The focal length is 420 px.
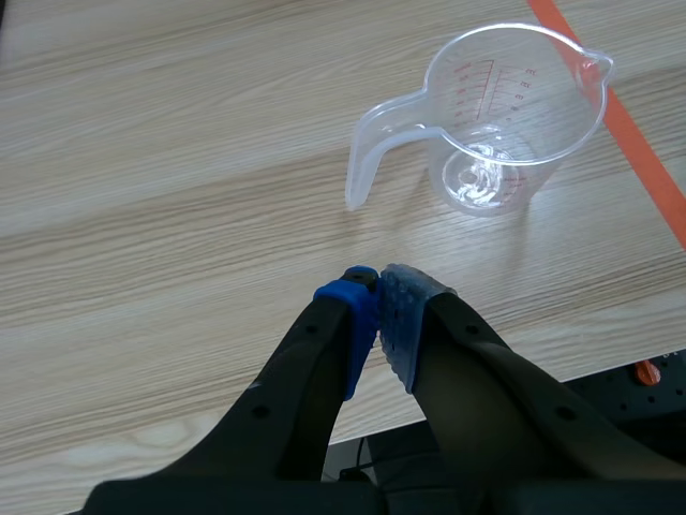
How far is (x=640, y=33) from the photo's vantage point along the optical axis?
338 mm

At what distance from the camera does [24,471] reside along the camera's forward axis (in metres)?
0.255

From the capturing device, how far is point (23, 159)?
1.146ft

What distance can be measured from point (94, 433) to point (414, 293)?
10.06 inches

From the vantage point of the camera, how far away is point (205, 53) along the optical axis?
1.239ft

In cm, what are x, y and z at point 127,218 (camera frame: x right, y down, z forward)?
(-16.6, -3.6, 31.7)

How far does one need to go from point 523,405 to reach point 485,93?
25.5 centimetres

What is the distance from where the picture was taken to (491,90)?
0.272 meters

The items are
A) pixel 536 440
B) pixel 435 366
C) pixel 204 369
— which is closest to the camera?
pixel 536 440

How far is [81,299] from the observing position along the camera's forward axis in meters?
0.295

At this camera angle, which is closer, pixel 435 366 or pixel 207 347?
pixel 435 366

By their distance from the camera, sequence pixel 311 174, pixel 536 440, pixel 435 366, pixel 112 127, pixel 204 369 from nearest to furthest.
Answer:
1. pixel 536 440
2. pixel 435 366
3. pixel 204 369
4. pixel 311 174
5. pixel 112 127

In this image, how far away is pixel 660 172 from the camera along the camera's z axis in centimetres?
29.0

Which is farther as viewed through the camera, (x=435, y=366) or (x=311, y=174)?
(x=311, y=174)

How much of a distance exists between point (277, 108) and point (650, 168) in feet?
0.922

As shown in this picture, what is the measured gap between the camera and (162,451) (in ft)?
0.825

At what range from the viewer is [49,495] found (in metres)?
0.248

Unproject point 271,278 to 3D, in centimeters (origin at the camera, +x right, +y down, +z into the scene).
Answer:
(-5.1, 0.9, 28.7)

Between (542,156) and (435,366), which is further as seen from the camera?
(542,156)

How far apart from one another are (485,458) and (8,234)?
0.382 metres

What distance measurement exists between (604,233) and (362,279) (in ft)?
0.781

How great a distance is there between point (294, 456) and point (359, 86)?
0.332 m

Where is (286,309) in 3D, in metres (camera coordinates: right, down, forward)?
(-0.039, 0.029, 0.278)
